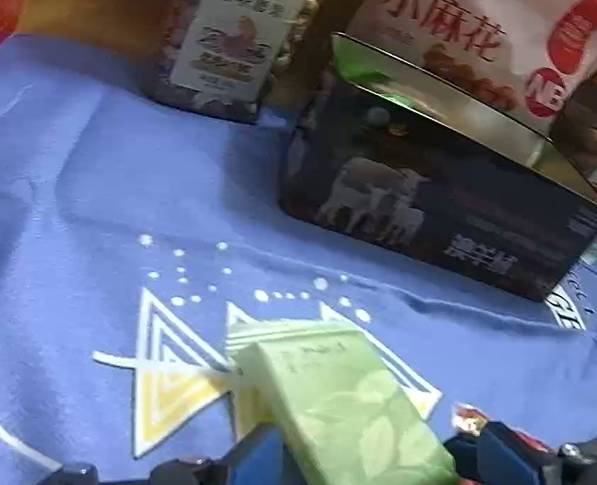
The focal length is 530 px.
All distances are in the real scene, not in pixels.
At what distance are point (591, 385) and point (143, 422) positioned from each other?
0.264 m

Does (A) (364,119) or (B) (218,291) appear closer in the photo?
(B) (218,291)

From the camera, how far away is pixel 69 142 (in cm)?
25.9

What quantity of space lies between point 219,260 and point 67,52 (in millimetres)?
234

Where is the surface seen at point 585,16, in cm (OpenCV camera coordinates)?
(24.1, -21.0, 38.8)

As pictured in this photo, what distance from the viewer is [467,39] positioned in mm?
375

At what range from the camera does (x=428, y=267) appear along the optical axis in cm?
31.8

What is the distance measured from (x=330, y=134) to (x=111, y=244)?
0.414 ft

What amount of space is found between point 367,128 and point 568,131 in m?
0.288

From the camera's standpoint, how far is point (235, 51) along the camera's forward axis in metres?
0.341

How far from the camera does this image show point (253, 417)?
17.8cm

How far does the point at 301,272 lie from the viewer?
0.803ft

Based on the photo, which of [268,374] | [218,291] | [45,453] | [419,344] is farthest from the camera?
[419,344]

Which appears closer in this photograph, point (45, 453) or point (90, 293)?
point (45, 453)

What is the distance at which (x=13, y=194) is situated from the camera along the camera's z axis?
20.8 cm

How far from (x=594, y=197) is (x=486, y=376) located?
174 millimetres

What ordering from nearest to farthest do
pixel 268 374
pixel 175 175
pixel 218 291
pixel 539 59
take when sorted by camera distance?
pixel 268 374 < pixel 218 291 < pixel 175 175 < pixel 539 59

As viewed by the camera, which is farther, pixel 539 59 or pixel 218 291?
pixel 539 59

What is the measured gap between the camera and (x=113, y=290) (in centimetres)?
19.7

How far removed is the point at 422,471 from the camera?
0.163 metres

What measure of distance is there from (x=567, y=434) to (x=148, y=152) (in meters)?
0.274

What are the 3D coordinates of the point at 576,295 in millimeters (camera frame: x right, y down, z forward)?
(222, 39, 381)

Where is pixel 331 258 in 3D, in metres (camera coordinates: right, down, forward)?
(0.017, 0.008, 0.280)
